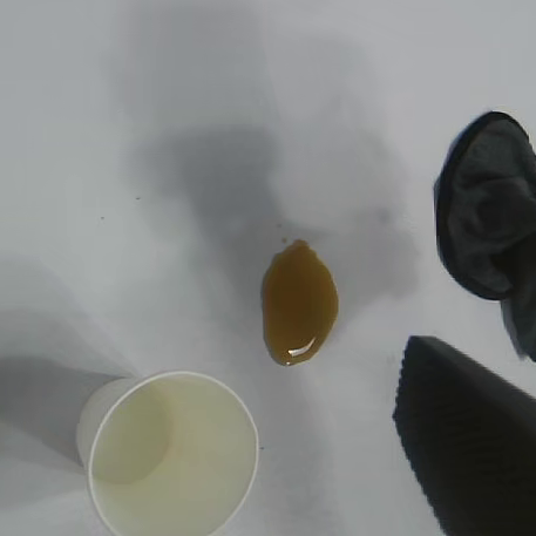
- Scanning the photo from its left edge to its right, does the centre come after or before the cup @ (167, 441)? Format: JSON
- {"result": "after"}
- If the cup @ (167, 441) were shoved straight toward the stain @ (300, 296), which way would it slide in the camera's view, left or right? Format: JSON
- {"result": "right"}
